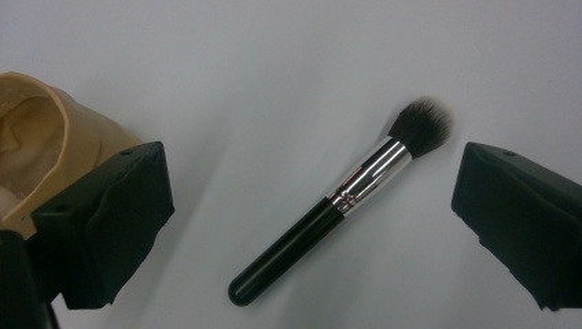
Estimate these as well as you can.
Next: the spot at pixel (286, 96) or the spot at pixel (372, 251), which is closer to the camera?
the spot at pixel (372, 251)
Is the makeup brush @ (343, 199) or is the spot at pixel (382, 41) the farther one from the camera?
the spot at pixel (382, 41)
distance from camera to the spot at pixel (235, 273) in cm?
18.0cm
